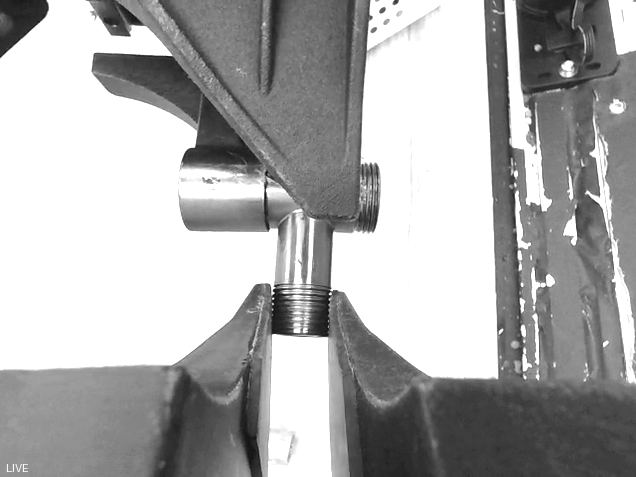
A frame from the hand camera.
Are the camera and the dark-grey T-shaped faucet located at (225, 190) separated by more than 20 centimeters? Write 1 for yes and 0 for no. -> 0
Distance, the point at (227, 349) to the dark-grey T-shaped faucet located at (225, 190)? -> As the crow flies, the point at (227, 349) to the dark-grey T-shaped faucet located at (225, 190) is 6.6 centimeters.
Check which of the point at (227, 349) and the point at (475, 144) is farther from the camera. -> When the point at (227, 349) and the point at (475, 144) are compared by camera distance, the farther is the point at (475, 144).
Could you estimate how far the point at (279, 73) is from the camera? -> The distance from the camera to the point at (279, 73) comes out to 10.3 centimeters.
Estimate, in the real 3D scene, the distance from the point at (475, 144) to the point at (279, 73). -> Between the point at (475, 144) and the point at (279, 73), the distance is 32.1 centimeters.
